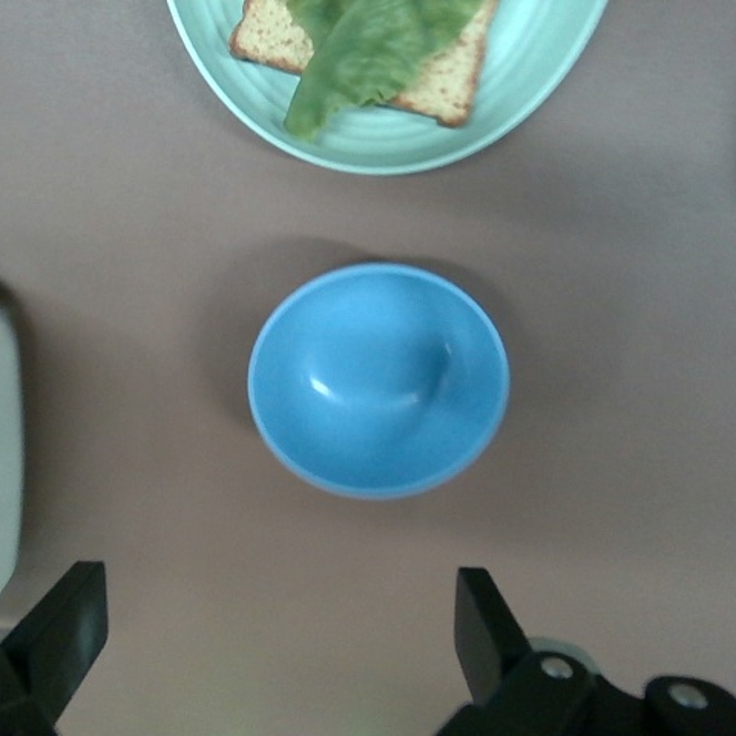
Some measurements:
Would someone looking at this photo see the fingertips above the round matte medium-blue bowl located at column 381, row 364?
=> no
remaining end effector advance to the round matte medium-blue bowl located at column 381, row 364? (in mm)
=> 204 millimeters
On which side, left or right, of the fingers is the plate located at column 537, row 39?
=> right
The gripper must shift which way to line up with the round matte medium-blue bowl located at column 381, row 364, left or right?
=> right
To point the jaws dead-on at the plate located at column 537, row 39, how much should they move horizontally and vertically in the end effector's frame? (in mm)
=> right 112 millimeters, up 208 millimeters
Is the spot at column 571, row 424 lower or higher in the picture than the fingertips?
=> higher
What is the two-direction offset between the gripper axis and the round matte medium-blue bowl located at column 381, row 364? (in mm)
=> right 48 millimeters, up 51 millimeters
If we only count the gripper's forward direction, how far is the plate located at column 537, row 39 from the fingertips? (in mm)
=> 129 millimeters
